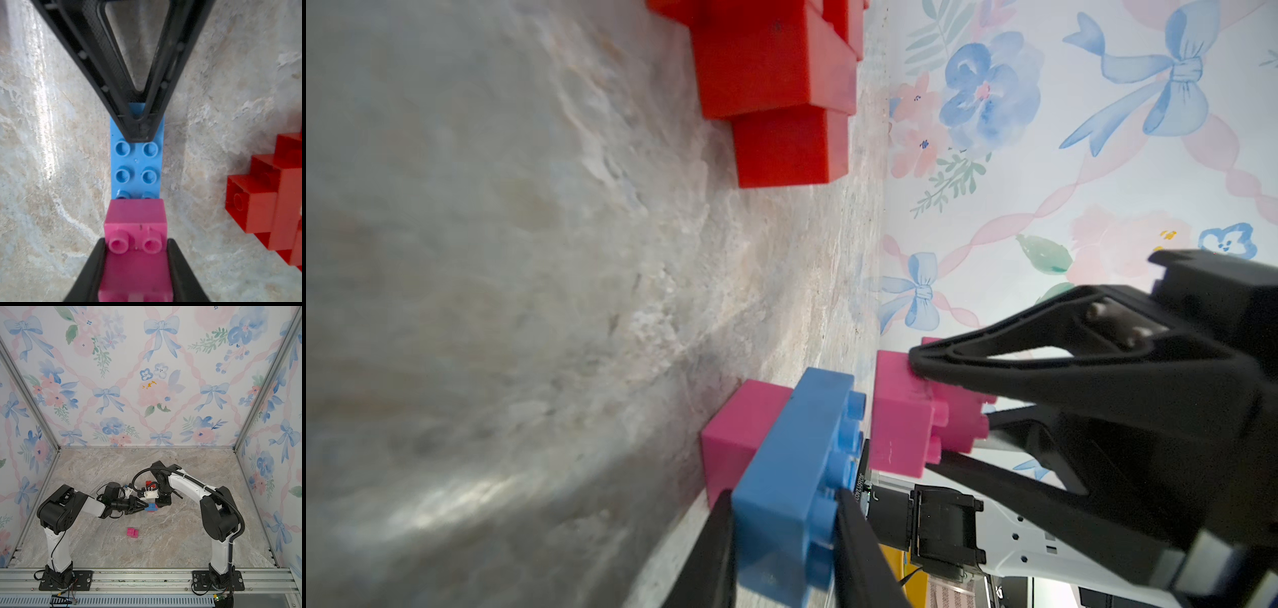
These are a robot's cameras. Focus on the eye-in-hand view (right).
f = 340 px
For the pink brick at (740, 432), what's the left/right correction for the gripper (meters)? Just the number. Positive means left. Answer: +0.013
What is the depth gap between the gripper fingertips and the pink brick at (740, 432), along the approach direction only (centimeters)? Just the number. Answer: 1.3
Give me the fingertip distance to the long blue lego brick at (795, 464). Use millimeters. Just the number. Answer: 16
